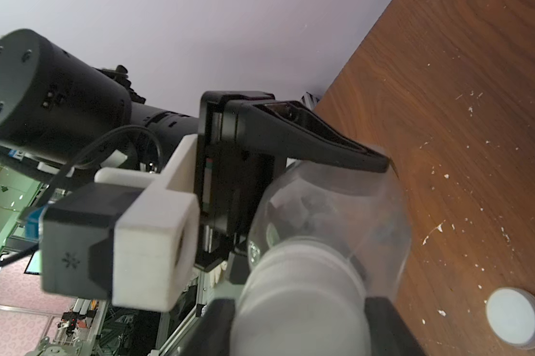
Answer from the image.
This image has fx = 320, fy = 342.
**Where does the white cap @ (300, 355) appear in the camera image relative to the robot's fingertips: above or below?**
Below

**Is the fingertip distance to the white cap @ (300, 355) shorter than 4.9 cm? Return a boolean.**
True

